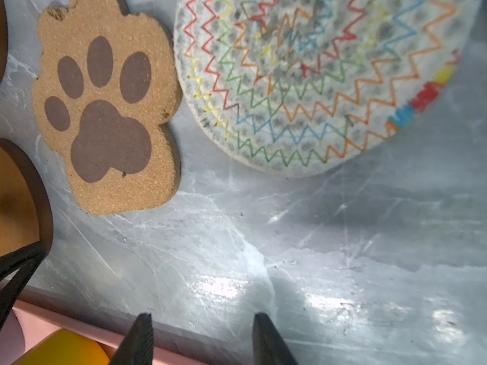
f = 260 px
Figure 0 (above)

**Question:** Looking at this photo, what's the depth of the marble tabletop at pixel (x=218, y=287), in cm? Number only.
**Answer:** 14.9

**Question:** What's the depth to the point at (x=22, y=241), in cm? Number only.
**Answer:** 19.5

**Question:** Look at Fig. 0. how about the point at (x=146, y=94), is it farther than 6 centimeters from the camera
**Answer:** Yes

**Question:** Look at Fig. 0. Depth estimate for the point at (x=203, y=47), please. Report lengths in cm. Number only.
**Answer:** 11.3

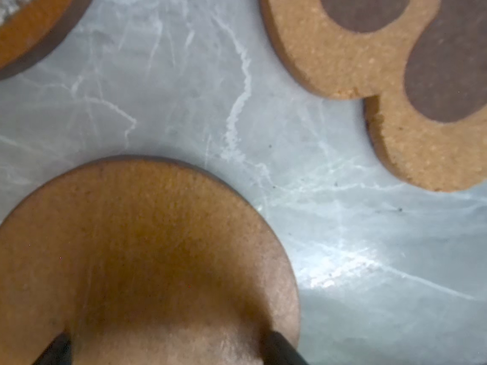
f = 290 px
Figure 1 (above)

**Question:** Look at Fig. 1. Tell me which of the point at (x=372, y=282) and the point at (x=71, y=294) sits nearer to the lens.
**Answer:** point at (x=71, y=294)

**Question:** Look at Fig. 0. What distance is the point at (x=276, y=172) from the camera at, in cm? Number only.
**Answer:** 11.5

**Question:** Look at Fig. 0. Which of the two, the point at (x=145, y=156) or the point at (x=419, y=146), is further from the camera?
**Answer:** point at (x=145, y=156)

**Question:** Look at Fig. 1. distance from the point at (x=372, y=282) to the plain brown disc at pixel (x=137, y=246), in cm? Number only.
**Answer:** 8.7

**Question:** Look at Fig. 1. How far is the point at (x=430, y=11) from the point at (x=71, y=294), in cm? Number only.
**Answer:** 13.1

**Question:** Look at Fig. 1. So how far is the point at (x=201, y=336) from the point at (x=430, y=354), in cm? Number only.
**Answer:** 9.3

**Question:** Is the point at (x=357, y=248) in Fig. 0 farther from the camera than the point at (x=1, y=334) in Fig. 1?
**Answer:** Yes

